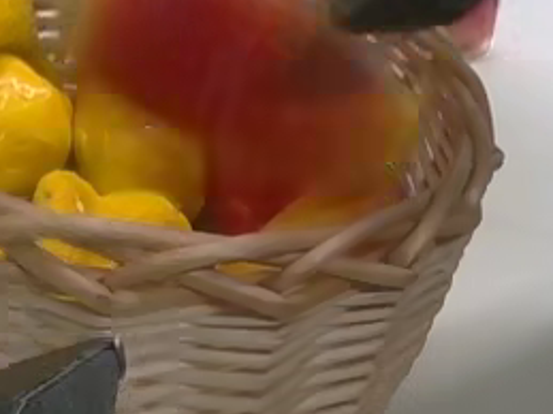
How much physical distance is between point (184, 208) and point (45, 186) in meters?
0.044

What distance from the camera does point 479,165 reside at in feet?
0.664

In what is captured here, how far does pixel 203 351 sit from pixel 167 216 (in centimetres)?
7.8

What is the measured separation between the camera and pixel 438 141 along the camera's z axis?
24.4cm

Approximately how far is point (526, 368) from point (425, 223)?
0.152 meters

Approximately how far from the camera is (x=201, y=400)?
0.581ft

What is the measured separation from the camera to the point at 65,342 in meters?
0.162

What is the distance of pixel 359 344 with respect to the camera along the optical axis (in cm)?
18.9

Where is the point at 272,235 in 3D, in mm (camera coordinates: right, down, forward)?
(-1, 6, 157)

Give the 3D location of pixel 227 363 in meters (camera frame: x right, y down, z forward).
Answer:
(-0.010, 0.032, 0.171)

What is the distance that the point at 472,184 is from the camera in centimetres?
19.7

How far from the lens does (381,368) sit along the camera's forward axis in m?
0.205

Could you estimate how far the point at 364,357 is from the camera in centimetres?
19.3

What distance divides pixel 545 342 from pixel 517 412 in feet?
0.140

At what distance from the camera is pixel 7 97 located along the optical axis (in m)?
0.254

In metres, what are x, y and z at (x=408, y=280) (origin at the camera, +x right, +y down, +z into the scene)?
(0.029, 0.016, 0.182)
